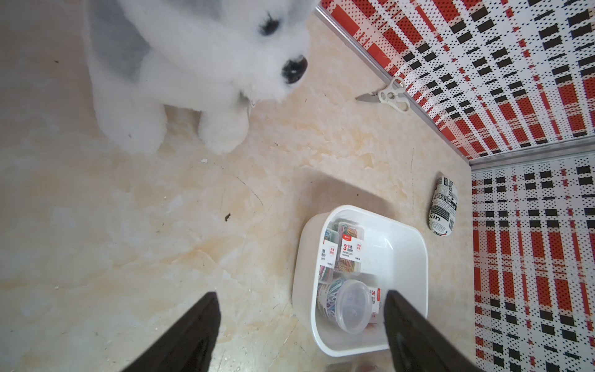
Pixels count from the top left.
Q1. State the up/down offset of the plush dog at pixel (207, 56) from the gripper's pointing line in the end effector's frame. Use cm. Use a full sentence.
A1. According to the wrist camera, the plush dog sits relative to the claw's center line at 9.4 centimeters up.

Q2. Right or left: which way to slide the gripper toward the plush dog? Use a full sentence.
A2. Relative to my fingers, the plush dog is on my left.

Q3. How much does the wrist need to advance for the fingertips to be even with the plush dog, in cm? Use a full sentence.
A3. The along-axis distance from the fingertips to the plush dog works out to 5.8 centimeters.

